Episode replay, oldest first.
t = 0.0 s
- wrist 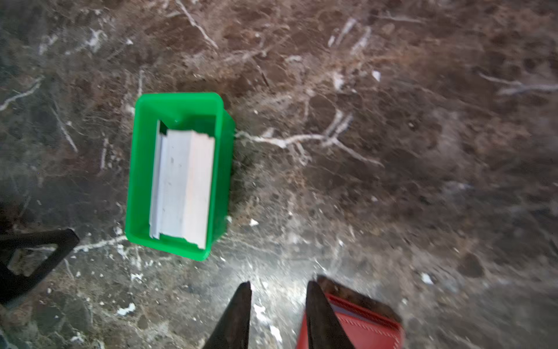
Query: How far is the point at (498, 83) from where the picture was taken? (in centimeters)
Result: Approximately 14.1 centimetres.
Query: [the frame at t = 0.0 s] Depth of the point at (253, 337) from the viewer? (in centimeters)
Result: The camera is 19.3 centimetres from the point at (253, 337).
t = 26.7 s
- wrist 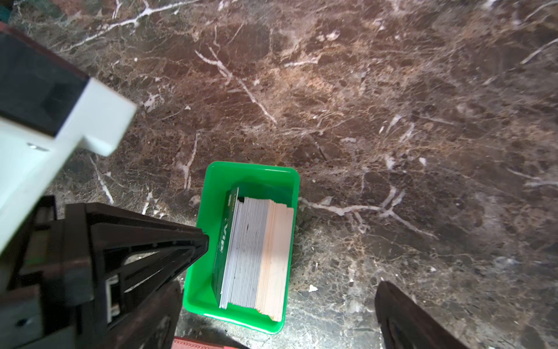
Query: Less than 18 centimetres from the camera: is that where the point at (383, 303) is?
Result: Yes
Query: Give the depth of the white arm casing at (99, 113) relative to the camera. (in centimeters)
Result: It's about 9.2 centimetres away.
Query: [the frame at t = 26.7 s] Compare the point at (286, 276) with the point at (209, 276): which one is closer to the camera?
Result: It's the point at (286, 276).
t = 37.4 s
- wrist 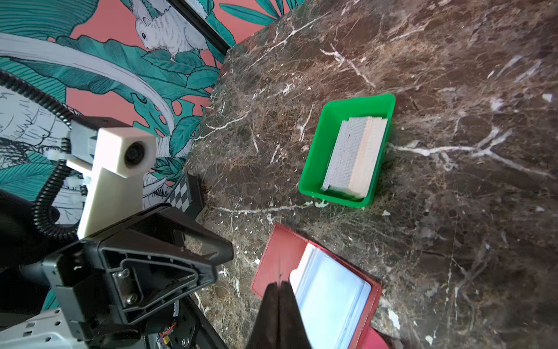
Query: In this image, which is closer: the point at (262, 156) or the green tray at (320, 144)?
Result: That's the green tray at (320, 144).
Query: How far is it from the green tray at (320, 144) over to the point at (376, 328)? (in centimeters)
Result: approx 21.1 centimetres
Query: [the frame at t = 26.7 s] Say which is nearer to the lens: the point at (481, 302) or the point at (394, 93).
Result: The nearer one is the point at (481, 302).
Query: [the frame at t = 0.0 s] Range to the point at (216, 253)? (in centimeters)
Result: Its depth is about 20.5 centimetres.
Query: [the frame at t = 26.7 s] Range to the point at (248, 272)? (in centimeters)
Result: Somewhere near 16.7 centimetres.
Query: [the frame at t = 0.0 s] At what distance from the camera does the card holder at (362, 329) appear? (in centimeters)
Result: I'd say 14.9 centimetres.
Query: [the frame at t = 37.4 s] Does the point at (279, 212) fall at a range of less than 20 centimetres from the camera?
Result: No
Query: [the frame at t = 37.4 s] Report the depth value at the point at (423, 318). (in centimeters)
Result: The camera is 18.2 centimetres from the point at (423, 318).
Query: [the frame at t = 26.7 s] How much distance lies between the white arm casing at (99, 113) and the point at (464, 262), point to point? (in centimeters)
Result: roughly 28.5 centimetres
